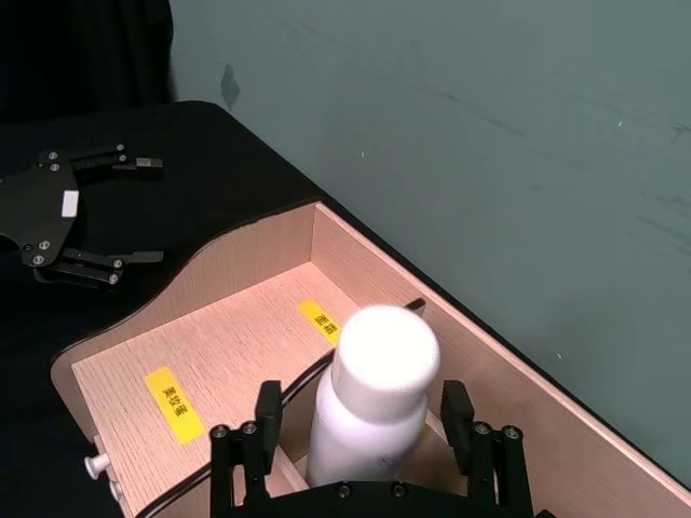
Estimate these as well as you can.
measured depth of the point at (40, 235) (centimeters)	25.5
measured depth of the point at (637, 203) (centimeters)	28.6
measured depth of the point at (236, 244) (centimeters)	27.4
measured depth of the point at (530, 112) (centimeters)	32.3
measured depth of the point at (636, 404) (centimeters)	33.4
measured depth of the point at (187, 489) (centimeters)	18.6
